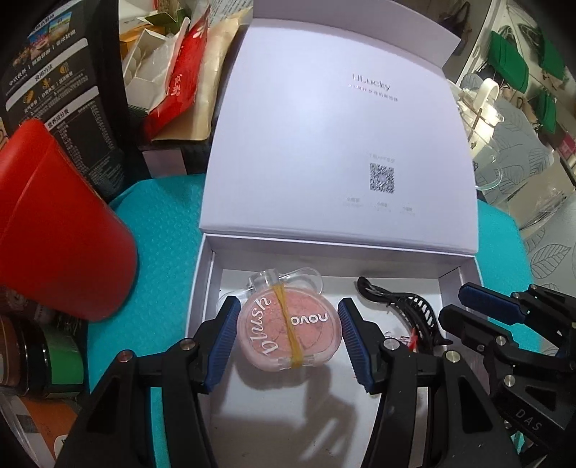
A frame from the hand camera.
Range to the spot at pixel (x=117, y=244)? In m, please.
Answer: 0.134 m
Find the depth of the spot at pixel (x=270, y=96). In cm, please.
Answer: 12.7 cm
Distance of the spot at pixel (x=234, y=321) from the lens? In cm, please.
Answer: 10.3 cm
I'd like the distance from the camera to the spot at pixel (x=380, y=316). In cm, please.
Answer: 16.7 cm
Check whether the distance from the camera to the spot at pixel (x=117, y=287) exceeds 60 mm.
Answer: yes
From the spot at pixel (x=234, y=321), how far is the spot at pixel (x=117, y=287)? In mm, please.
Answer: 112 mm
